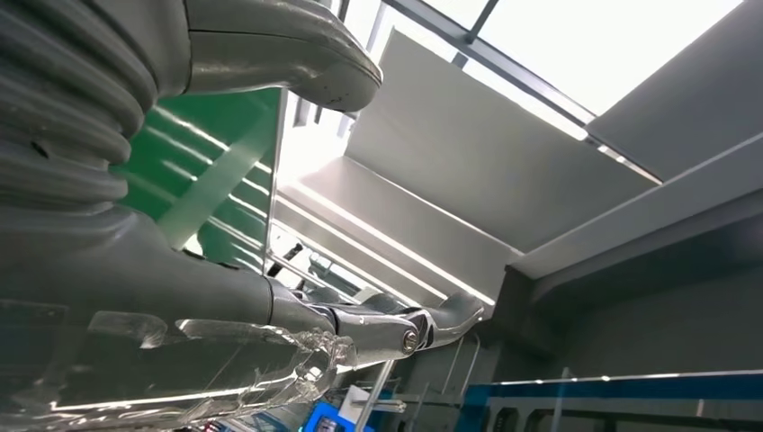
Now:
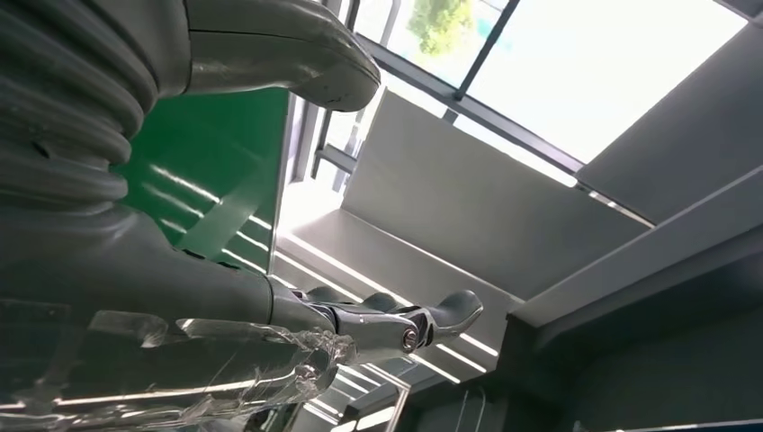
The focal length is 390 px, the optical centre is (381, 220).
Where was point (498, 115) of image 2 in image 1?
[510, 61]
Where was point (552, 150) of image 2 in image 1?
[565, 101]
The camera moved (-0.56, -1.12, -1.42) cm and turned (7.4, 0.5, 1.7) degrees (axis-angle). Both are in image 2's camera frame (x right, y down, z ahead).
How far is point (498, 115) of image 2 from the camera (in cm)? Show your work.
Same point in image 1: (510, 61)
Lens distortion: small
Corrected for the turn = (510, 61) rotated by (-7.4, -0.5, -1.7) degrees = (497, 114)
Parallax in x = 497 - 498 = -1 px, too small to triangulate
Depth by eye ≈ 308.9 cm
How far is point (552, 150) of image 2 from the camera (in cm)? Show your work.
Same point in image 1: (565, 101)
Lens distortion: small
Corrected for the turn = (565, 101) rotated by (-7.4, -0.5, -1.7) degrees = (553, 150)
Parallax in x = 553 - 552 = 1 px, too small to triangulate
Depth by eye ≈ 310.3 cm
